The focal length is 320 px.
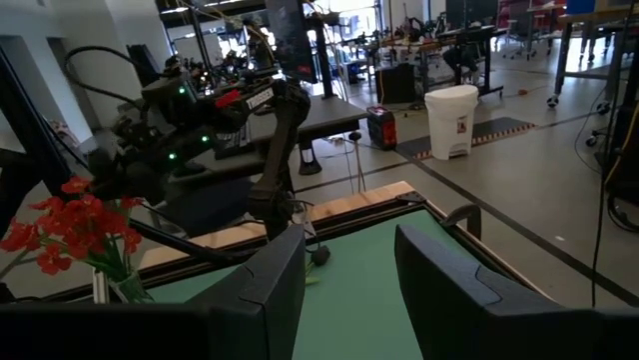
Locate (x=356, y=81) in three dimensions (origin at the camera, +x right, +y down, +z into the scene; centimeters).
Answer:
(59.2, -172.2, 562.8)

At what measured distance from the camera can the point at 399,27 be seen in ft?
16.193

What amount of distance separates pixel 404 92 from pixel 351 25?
133.4 centimetres

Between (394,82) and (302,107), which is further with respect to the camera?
(394,82)

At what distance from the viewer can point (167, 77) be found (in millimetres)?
472

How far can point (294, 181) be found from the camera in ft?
10.563

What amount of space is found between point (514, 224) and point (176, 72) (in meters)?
2.184

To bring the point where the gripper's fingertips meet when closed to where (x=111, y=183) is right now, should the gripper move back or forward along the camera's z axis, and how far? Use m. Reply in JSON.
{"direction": "forward", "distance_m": 0.354}

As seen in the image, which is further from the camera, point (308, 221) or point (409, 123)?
point (409, 123)

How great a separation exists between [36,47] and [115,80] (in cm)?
102.4

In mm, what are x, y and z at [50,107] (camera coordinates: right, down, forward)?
(-4148, -1115, 4883)

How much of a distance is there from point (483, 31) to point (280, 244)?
507.0 cm

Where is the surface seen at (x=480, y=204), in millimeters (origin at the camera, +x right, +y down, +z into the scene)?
(1131, 169, 2314)

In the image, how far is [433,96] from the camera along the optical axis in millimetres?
2918

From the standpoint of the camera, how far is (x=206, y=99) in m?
0.523

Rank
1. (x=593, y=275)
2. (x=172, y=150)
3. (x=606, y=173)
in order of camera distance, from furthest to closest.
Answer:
(x=606, y=173) > (x=593, y=275) > (x=172, y=150)

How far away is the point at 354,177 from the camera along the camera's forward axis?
3.047m

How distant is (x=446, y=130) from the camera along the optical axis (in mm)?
2978

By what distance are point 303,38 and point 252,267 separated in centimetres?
124.0

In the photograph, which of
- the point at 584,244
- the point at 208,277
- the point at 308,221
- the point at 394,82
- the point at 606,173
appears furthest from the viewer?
the point at 394,82

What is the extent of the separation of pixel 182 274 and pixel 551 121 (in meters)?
3.963

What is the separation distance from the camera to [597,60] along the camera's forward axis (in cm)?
393.3

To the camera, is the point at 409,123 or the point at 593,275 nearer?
the point at 593,275

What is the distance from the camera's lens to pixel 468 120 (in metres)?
2.954

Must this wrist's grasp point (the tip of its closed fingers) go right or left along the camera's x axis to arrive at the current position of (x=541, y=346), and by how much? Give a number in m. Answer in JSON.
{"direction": "right", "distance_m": 0.021}

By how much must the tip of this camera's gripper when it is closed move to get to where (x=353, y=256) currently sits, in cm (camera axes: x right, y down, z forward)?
(5.6, 14.3, 58.5)

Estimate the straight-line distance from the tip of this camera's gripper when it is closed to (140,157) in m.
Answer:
0.453
